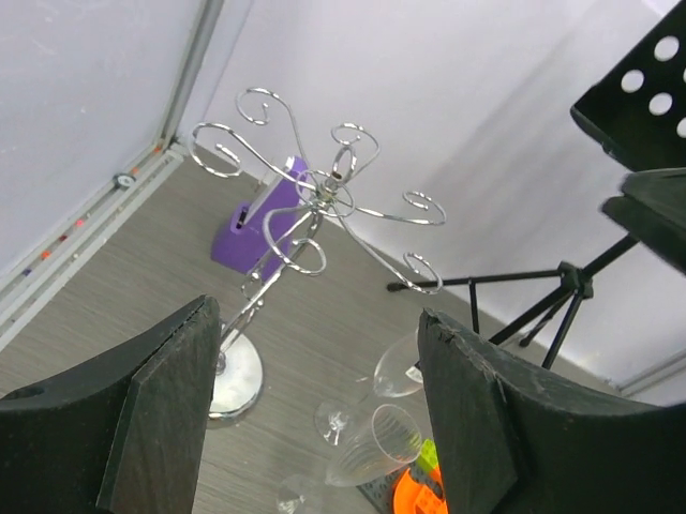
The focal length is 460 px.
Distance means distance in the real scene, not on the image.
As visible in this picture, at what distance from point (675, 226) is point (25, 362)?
59.4 centimetres

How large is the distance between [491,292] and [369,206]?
34.0 centimetres

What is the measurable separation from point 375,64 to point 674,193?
59.5cm

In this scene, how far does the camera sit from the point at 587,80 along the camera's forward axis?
2.450 ft

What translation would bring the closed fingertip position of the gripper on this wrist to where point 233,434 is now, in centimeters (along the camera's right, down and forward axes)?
(-12.6, 19.6, 40.7)

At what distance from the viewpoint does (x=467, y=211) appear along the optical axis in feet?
3.011

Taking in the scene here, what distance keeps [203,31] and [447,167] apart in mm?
489

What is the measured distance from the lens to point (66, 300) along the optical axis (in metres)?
0.555

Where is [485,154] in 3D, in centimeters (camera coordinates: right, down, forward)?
(25.7, -18.5, 84.4)

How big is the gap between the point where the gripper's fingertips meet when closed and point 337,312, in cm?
64.5

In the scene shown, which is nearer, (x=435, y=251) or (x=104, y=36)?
(x=104, y=36)

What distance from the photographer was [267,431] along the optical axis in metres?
0.582

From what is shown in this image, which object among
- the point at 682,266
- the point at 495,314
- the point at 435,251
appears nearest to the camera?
the point at 682,266

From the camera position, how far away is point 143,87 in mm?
692

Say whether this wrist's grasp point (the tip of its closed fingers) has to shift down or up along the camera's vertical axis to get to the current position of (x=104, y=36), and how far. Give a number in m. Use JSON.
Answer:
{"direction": "up", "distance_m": 0.267}

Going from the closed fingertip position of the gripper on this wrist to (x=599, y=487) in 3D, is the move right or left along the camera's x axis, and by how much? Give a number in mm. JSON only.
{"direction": "right", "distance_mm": 39}

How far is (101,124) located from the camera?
0.621m

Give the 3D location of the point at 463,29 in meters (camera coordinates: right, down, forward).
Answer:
(0.189, -0.357, 0.729)

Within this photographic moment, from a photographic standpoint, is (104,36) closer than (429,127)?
Yes

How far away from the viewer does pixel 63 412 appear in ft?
0.192

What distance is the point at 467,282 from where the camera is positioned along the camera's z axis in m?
0.812

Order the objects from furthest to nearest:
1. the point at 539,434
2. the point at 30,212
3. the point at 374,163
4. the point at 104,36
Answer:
the point at 374,163, the point at 30,212, the point at 104,36, the point at 539,434

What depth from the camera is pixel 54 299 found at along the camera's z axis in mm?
547

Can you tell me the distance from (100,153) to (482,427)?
71.8 centimetres

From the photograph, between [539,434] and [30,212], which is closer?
[539,434]

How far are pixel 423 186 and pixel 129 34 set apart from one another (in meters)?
0.557

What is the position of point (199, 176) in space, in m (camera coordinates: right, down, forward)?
(-0.260, -0.147, 0.835)
